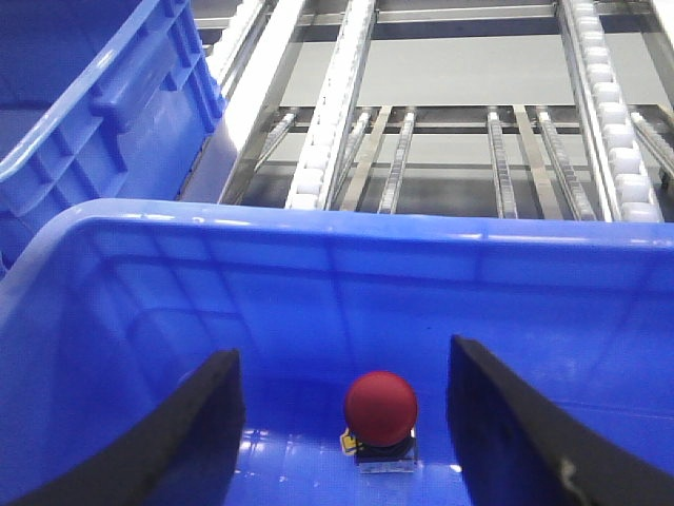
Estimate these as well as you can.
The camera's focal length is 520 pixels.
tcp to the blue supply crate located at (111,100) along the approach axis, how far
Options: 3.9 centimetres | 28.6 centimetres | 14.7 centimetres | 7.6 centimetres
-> 28.6 centimetres
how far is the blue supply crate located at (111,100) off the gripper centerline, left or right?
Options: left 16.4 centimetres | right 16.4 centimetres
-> left 16.4 centimetres
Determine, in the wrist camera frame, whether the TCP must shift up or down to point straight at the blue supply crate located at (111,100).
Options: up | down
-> up
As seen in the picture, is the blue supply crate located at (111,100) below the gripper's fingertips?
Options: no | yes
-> no
